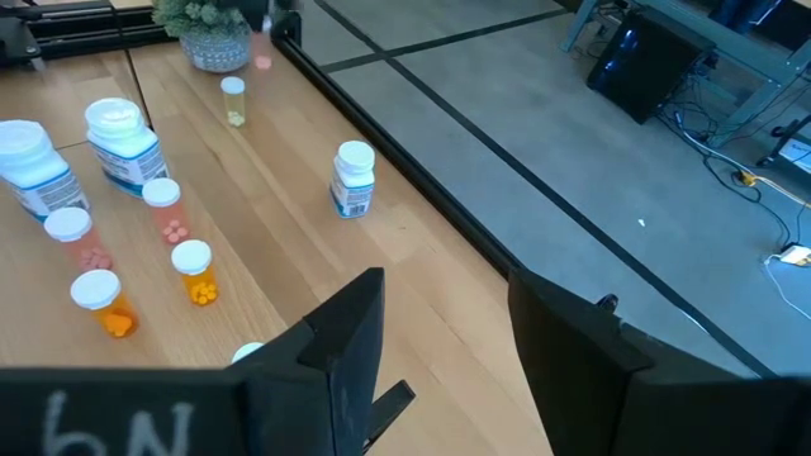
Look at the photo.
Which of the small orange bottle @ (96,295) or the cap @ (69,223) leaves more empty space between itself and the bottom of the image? the cap
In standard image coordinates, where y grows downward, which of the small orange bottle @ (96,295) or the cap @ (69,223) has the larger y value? the small orange bottle
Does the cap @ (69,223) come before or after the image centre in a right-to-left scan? after
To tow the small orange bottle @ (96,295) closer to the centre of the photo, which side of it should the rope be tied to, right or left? right
